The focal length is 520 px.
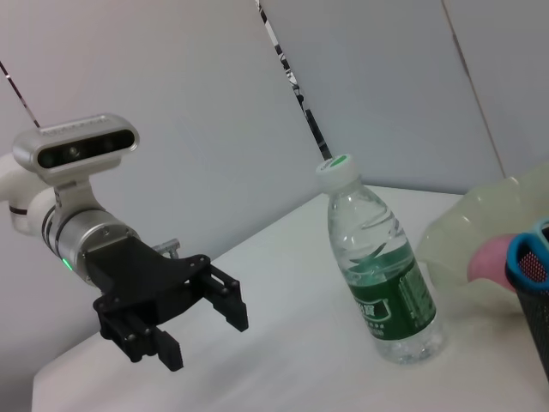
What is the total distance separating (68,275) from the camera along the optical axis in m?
0.84

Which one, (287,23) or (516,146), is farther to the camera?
(287,23)

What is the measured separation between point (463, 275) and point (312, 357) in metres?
0.16

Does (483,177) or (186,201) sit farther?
(186,201)

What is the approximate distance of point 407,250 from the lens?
0.41m

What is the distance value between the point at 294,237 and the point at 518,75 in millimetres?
415

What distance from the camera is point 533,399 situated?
13.84 inches

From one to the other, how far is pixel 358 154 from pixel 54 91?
499 mm

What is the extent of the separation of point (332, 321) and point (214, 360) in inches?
5.63

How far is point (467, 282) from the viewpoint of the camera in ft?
1.47

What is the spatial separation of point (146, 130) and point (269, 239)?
0.898 ft

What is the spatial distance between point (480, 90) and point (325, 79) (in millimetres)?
326

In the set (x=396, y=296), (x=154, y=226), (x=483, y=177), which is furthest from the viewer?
(x=154, y=226)

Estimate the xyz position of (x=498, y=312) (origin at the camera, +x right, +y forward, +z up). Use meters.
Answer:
(0.183, 0.438, -0.087)

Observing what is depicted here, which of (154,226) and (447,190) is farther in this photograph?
(154,226)

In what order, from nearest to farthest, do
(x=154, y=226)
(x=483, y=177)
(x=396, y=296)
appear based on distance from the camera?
(x=396, y=296), (x=483, y=177), (x=154, y=226)

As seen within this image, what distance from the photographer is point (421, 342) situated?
427 millimetres

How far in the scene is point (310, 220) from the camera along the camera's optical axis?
87.5cm

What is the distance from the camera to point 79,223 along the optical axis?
0.45 meters

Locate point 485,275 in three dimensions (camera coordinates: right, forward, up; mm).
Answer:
(164, 419, -54)

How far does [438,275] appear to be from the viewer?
0.45m

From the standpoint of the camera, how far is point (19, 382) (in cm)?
82.5

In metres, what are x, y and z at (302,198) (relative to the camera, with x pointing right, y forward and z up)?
(0.042, 0.992, 0.017)
